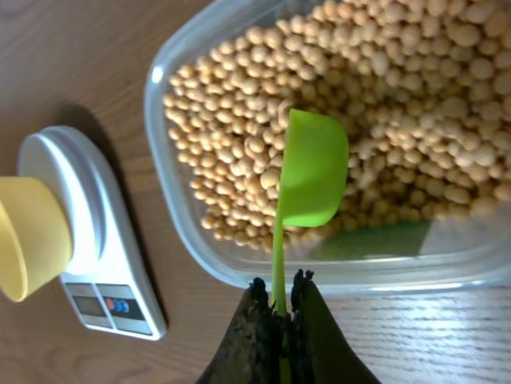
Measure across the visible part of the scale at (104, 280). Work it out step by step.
True size ≈ 21.6 cm
Opposite edges: (48, 128), (129, 335)
Size in the image = √((129 - 48)² + (335 - 128)²) = 222 px
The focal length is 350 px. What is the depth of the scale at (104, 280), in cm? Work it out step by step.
Distance = focal length × true size / size in the image = 350 × 21.6 / 222 = 34.1 cm
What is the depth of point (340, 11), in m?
0.12
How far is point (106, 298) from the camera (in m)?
0.35
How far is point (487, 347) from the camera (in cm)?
17.5
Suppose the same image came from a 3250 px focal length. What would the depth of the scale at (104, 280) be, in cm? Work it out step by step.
Distance = focal length × true size / size in the image = 3250 × 21.6 / 222 = 316.2 cm
